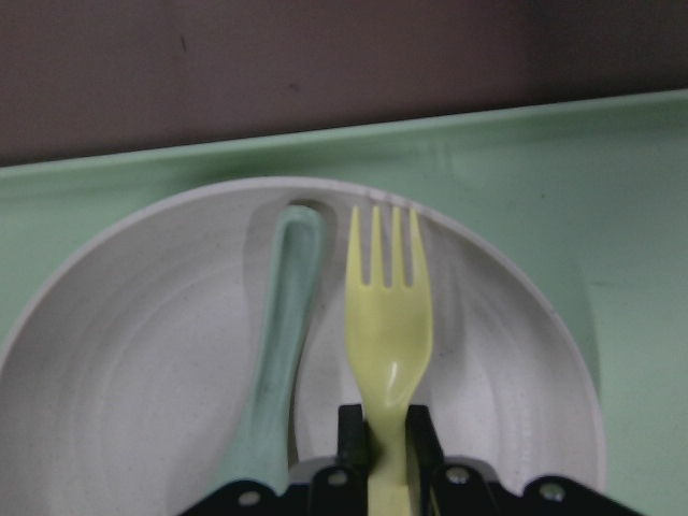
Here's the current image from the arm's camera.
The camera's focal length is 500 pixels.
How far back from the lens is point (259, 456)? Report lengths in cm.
17.8 centimetres

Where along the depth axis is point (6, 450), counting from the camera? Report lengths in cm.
16.0 centimetres

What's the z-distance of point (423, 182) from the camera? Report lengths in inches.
6.7 inches

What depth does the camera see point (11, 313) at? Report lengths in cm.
17.3 centimetres

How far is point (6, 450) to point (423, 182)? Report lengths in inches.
6.4 inches

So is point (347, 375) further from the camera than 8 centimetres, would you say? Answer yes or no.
Yes

